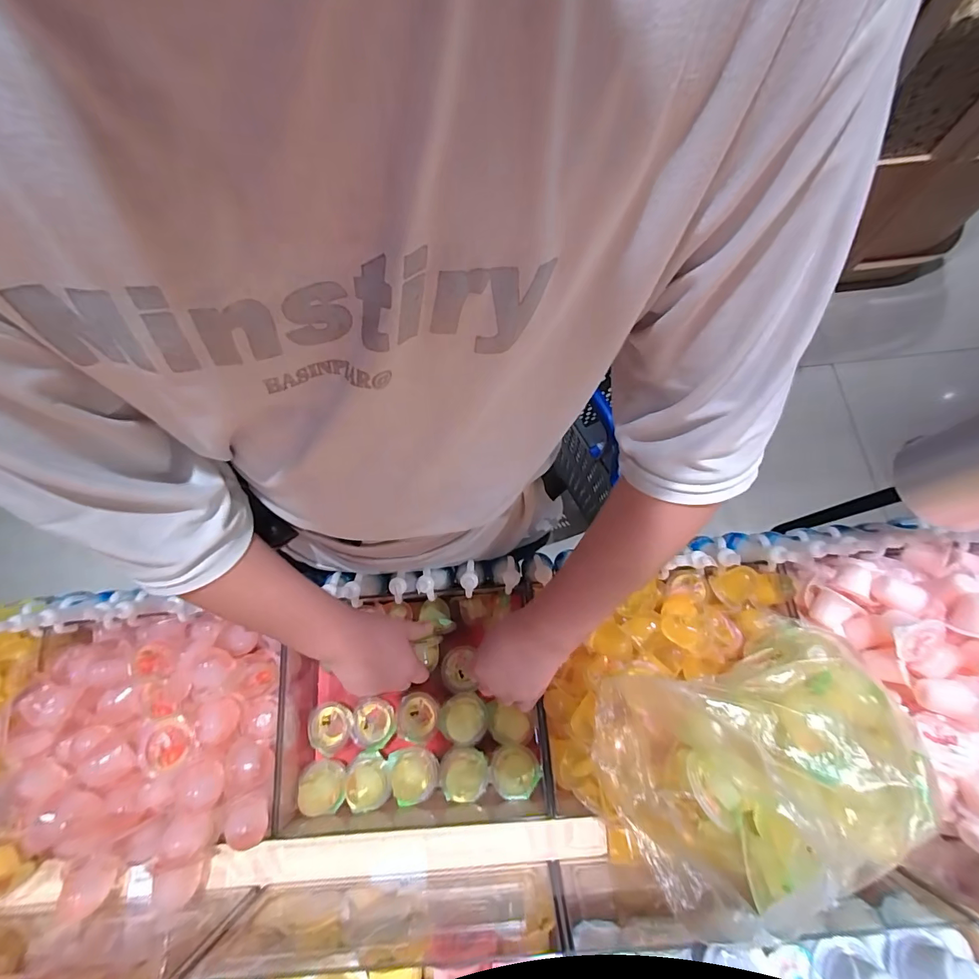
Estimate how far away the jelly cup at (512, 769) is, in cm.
50.4
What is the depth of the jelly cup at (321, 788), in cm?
51.6
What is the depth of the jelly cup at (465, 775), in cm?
51.0
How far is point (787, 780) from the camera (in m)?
0.301
